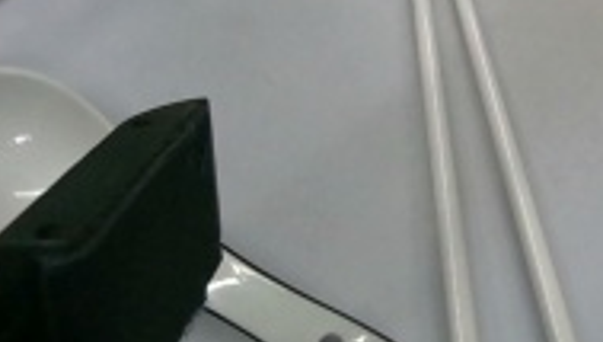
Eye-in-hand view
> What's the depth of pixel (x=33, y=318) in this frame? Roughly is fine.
The depth is 7 cm.
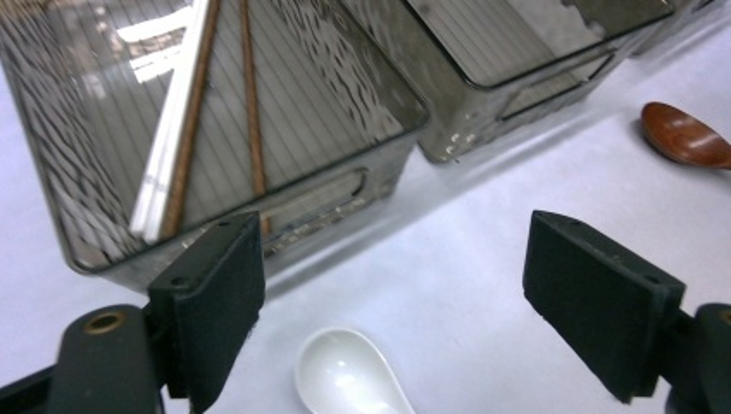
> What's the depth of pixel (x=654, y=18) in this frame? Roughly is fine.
The depth is 21 cm.
